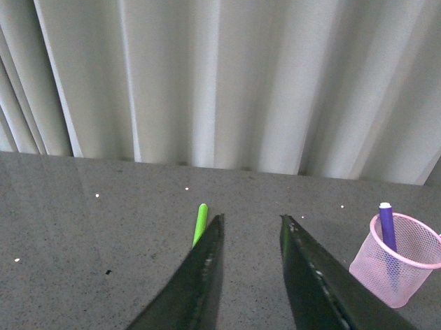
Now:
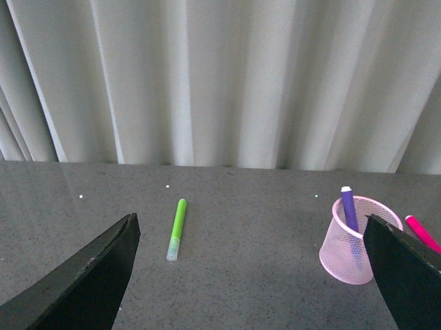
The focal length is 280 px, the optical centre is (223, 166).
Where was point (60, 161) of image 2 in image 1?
[75, 156]
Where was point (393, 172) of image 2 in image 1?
[421, 184]
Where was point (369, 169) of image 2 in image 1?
[395, 179]
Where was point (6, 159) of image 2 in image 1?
[20, 151]
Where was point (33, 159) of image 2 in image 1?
[48, 153]
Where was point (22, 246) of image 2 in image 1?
[36, 247]
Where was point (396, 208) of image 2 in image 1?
[427, 224]
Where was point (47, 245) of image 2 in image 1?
[62, 247]
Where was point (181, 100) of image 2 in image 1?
[206, 99]
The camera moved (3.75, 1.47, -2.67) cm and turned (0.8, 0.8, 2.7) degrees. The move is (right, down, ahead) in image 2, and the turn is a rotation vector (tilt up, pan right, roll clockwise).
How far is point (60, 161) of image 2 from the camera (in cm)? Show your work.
Same point in image 1: (75, 156)
Lens distortion: small
Without the rotation = (75, 156) rotated by (-0.8, -0.8, -2.7) degrees = (70, 167)
Parallax in x = 70 - 60 = 10 px
Pixels from centre = 70 - 223 = -153 px
Depth = (focal length × move right - pixels from centre × move ahead) / parallax = (280 × 3.75 - (-153) × (-2.67)) / 10 = (1050 - 408.51) / 10 = 641.49 / 10 = 64.1 cm
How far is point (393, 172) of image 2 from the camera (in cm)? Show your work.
Same point in image 1: (421, 184)
Lens distortion: small
Without the rotation = (421, 184) rotated by (-0.8, -0.8, -2.7) degrees = (416, 179)
Parallax in x = 416 - 393 = 23 px
Pixels from centre = 416 - 223 = 193 px
Depth = (focal length × move right - pixels from centre × move ahead) / parallax = (280 × 3.75 - 193 × (-2.67)) / 23 = (1050 - (-515.31)) / 23 = 1565.31 / 23 = 68.1 cm
